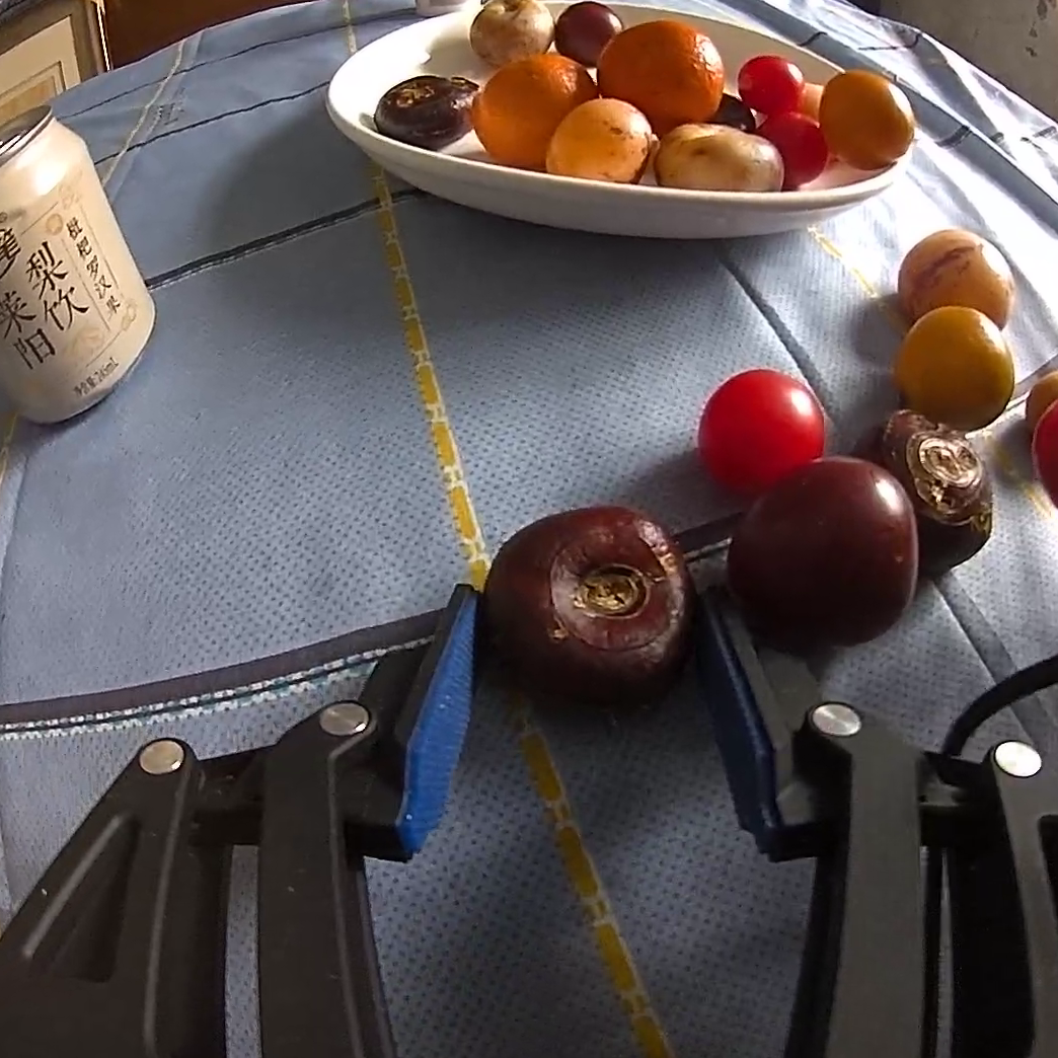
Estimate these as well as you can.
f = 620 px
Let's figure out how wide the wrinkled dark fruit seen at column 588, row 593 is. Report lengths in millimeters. I'd put it at 38mm.
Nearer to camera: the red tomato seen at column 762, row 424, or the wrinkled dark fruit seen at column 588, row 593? The wrinkled dark fruit is nearer.
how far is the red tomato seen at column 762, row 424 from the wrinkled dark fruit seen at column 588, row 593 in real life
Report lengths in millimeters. That's roughly 56mm.
